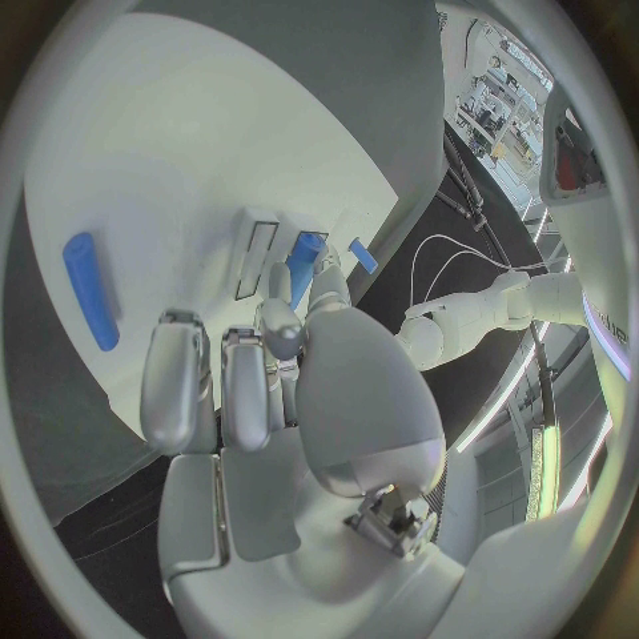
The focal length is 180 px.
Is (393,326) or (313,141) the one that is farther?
(393,326)

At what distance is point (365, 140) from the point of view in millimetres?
122

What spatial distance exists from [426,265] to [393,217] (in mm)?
419

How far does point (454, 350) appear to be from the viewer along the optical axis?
0.295m

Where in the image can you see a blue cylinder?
(89, 290)

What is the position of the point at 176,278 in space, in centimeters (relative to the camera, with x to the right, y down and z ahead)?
(-8.0, -1.9, 8.8)

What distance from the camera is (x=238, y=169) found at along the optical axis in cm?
7.6

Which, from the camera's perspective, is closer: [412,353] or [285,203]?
[285,203]

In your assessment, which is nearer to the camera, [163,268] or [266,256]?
[163,268]

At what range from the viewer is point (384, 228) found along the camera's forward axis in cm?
32.5

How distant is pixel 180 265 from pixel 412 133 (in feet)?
0.876

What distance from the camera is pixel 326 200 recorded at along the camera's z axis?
14.5cm

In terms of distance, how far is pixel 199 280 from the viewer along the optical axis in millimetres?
102

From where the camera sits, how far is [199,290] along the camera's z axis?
108mm

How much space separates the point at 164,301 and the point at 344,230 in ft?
0.624

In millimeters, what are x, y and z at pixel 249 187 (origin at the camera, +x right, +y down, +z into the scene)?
(-35, -59, 87)

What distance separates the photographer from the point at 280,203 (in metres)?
0.112

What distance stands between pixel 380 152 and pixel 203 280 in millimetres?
188
